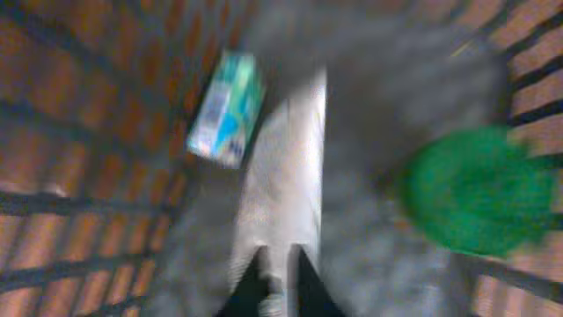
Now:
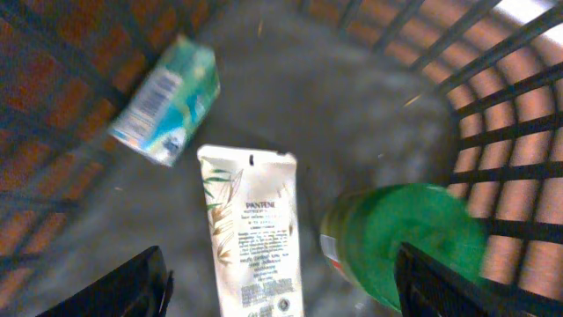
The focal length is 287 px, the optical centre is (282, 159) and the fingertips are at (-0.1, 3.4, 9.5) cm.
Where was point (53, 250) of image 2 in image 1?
[165, 248]
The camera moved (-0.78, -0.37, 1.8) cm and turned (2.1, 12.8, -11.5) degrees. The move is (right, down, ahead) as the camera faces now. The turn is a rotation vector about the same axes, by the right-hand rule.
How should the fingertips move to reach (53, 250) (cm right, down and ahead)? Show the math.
Match in image 1: (165, 248)
Lens distortion: small
With the camera's turn undone = (165, 248) rotated by (-2.1, -12.8, 11.5) degrees = (60, 237)
Disparity in y = 237 − 250 = -13 px
Pixels from centre = 237 − 159 = 78 px
Depth = (focal length × move down − pixels from centre × move ahead) / disparity = (287 × (-0.37) − 78 × 1.8) / (-13) = (-106.19 − 140.4) / (-13) = -246.59 / (-13) = 19.0 cm
Right of the camera ≈ -15.5 cm
Down from the camera ≈ 6.1 cm
From the fingertips = (right, down, depth) − fingertips = (-15.5, 6.1, 19.0) − (-0.1, 3.4, 9.5) = (-15.4, 2.7, 9.5) cm
Would the fingertips close on that exact spot? no
